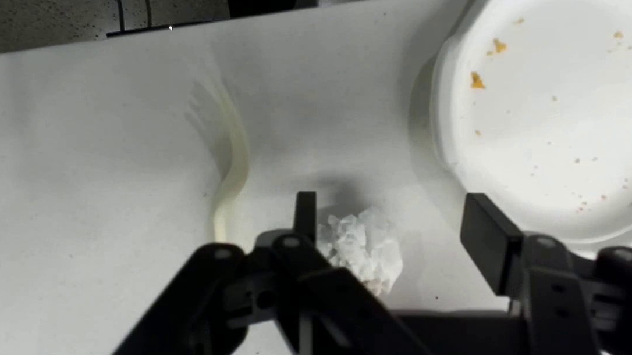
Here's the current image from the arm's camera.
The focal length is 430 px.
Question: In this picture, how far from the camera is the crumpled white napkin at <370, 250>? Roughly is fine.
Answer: 17 cm.

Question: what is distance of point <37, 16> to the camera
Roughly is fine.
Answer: 97 cm.

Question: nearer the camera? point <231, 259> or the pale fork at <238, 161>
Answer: Point <231, 259>.

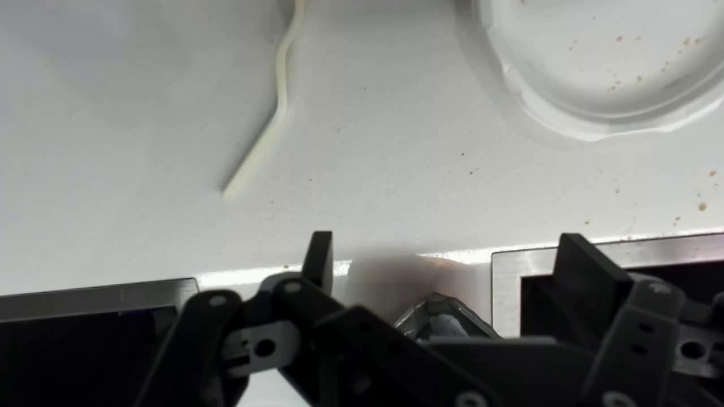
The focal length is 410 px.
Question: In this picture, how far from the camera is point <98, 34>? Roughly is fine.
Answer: 21 cm.

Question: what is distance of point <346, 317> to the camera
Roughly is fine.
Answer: 10 cm.

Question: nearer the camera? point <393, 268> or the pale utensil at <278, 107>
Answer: The pale utensil at <278, 107>.

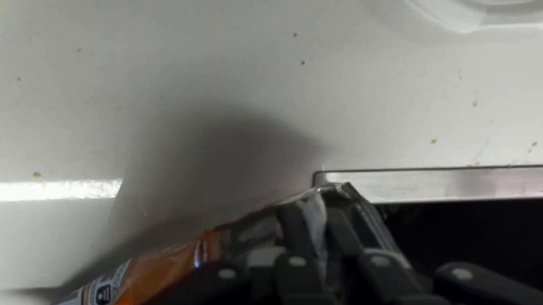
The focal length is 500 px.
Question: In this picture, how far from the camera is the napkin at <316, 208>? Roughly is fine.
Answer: 17 cm.

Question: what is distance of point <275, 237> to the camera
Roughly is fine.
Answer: 16 cm.

